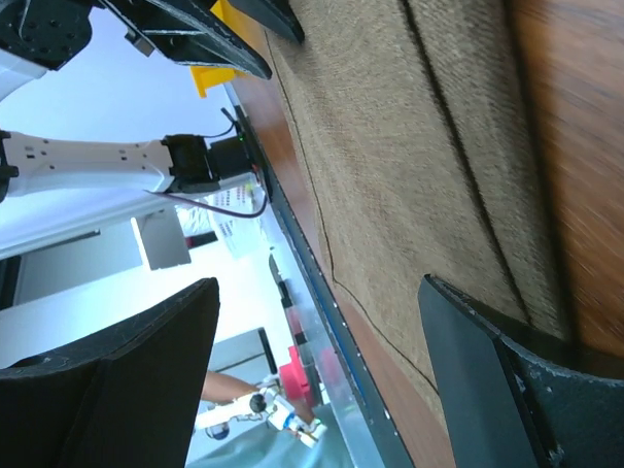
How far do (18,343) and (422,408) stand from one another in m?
3.608

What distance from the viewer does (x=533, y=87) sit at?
0.252 feet

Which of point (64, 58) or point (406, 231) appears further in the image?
point (64, 58)

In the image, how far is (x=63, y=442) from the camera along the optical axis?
63 mm

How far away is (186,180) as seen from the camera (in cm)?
60.8

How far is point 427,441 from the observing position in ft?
0.782

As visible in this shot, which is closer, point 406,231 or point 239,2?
point 406,231

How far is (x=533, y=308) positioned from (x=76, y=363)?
9.7 cm

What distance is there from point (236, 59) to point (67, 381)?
17.8cm

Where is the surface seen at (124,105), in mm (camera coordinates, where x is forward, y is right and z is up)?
(839, -386, 264)

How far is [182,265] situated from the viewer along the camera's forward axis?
143.8cm

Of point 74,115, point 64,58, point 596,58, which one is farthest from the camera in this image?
point 74,115

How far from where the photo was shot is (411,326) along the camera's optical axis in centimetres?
18.9

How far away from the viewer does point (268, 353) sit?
105.64 inches

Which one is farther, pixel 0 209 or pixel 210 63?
pixel 0 209

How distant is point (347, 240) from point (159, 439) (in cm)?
17.6

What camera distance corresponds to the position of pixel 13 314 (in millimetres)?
3077

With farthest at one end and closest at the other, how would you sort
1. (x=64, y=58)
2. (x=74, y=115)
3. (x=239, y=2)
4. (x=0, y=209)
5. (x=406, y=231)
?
1. (x=74, y=115)
2. (x=0, y=209)
3. (x=64, y=58)
4. (x=239, y=2)
5. (x=406, y=231)

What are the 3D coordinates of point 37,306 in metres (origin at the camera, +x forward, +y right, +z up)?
(3.083, -2.078, -0.551)

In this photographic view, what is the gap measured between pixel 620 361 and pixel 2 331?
385.6 centimetres

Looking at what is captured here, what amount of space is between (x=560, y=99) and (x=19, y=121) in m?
0.945

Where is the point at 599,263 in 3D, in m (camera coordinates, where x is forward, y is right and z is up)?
(0.075, 0.055, -0.006)

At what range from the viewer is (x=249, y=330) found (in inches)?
106.51
